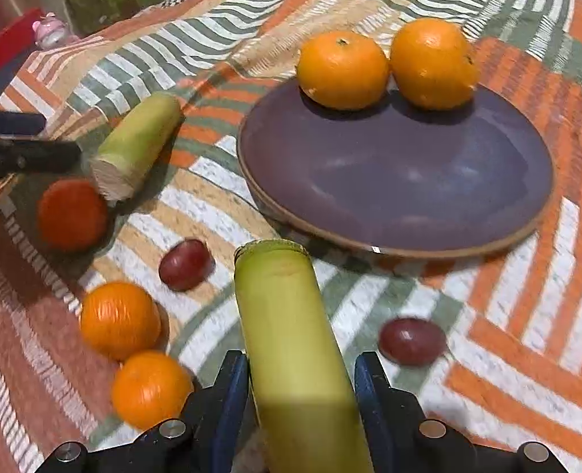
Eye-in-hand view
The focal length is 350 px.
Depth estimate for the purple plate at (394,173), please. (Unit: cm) 19.3 centimetres
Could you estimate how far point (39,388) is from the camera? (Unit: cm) 13.2 centimetres
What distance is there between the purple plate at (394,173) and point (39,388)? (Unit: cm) 22.4 centimetres
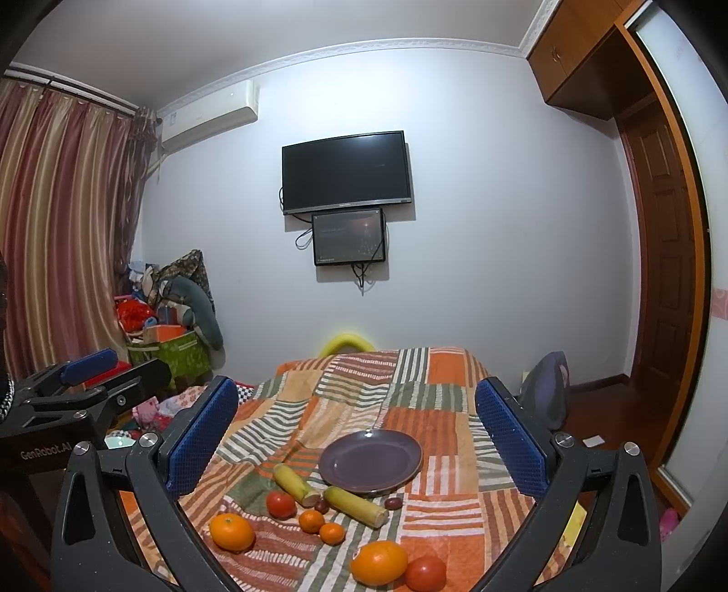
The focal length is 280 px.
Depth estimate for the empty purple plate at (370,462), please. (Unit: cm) 47.1 centimetres
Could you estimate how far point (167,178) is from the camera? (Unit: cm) 170.7 centimetres
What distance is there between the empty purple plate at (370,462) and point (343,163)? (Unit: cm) 145.4 centimetres
